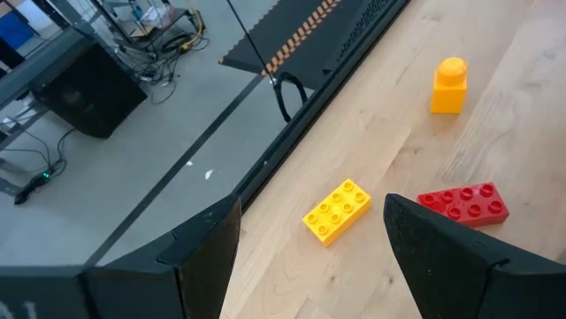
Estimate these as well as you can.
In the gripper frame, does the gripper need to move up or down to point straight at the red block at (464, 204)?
Down
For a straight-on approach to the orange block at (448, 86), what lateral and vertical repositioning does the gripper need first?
Right: 6.2 in, up: 1.1 in
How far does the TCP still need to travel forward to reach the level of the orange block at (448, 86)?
8.2 in
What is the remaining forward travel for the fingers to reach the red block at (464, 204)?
4.9 in
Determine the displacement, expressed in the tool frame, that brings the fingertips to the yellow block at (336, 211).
Right: 1.5 in, down: 3.3 in, forward: 5.9 in
